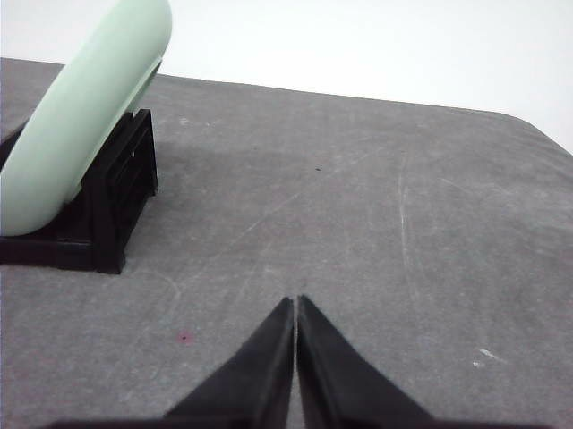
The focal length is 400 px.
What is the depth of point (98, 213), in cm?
25.9
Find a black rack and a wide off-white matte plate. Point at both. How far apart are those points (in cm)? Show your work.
Black rack: at (86, 239), depth ≈ 27.2 cm
Wide off-white matte plate: at (102, 85), depth ≈ 20.5 cm
Difference in the image plane ≈ 9.2 cm
Depth difference = 27.2 − 20.5 = 6.7 cm
Straight-line distance = √(difference in the image plane² + depth difference²) = √(9.2² + 6.7²) = 11.4 cm
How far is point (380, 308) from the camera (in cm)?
28.3
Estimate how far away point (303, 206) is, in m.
0.384
